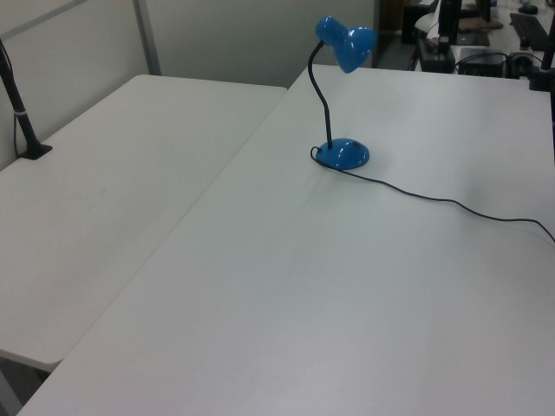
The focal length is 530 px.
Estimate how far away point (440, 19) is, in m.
1.021
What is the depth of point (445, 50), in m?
1.066
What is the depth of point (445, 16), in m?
1.016
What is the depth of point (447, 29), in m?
1.028
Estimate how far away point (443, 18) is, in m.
1.018
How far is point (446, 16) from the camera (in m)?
1.016
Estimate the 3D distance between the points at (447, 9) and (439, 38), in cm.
6.5
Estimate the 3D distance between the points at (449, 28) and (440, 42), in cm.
4.0
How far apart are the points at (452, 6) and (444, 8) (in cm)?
1.4
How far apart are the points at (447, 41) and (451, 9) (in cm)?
6.8
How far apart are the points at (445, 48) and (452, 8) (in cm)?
8.3
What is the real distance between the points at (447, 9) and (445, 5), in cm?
0.8
